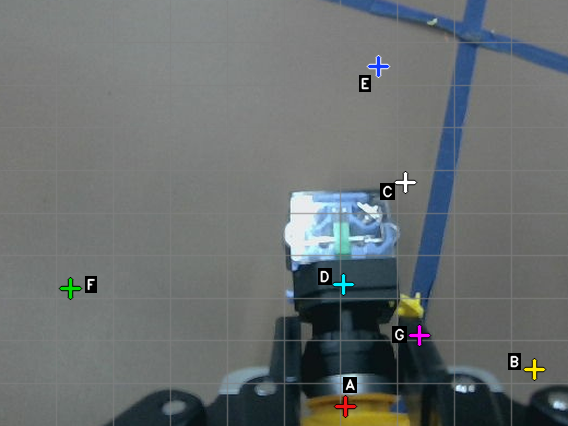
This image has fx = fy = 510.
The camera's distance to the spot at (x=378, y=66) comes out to 23.8 cm.
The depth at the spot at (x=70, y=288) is 20.0 cm.
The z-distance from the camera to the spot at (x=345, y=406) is 13.6 cm.
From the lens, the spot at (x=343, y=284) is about 14.8 cm away.
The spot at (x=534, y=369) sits 21.0 cm from the camera.
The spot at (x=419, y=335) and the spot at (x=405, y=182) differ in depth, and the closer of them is the spot at (x=419, y=335).
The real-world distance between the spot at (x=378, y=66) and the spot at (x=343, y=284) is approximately 12.9 cm.
